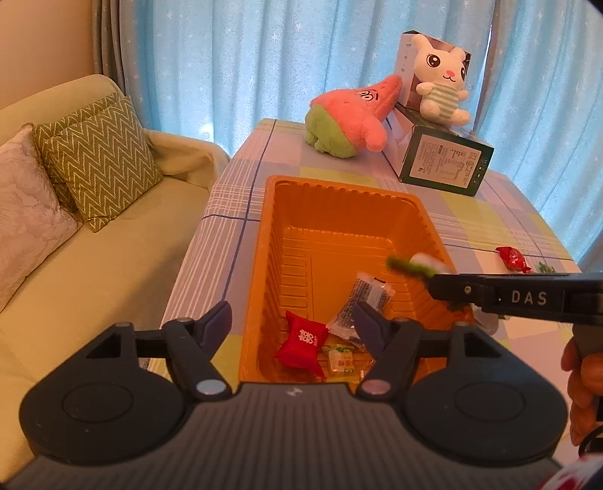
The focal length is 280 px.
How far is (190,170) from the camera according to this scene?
101.9 centimetres

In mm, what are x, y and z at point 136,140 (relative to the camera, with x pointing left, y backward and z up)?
(583, -876, 359)

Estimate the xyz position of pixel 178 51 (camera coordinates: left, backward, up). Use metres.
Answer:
(0.466, -0.880, 0.752)

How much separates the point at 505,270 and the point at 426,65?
40.7 centimetres

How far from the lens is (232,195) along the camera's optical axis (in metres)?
0.429

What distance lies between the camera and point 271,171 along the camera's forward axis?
1.629 ft

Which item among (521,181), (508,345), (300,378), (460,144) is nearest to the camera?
(300,378)

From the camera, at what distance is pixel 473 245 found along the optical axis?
0.419 meters

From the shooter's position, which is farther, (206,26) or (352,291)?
(206,26)

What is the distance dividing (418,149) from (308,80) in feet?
1.592

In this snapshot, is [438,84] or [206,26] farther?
[206,26]

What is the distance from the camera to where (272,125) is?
0.682 meters

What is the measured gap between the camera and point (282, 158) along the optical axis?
0.543 meters

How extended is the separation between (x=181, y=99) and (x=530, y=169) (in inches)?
54.76

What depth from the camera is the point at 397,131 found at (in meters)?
0.551

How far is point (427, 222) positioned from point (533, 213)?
536 mm

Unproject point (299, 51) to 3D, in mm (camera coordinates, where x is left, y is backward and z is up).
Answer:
(-14, -732, 576)

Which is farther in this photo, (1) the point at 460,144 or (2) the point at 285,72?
(2) the point at 285,72

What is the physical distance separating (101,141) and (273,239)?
2.755 feet

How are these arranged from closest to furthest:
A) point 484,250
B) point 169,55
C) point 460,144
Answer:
point 484,250 → point 460,144 → point 169,55

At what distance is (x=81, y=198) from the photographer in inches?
28.84

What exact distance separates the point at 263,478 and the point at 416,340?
65 mm

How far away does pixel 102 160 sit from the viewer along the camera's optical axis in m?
0.760
